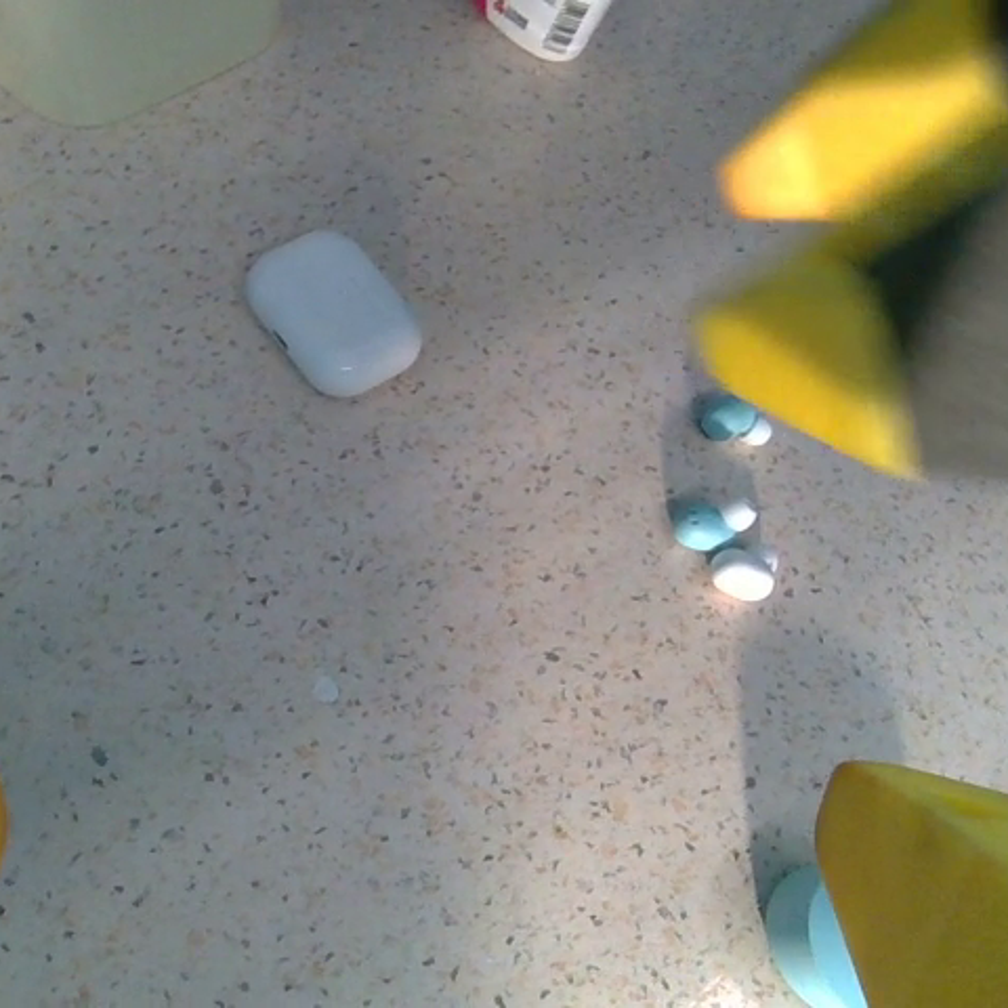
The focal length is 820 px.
Q: How wide does the white charging case at (x=320, y=295) measure?
A: 59mm.
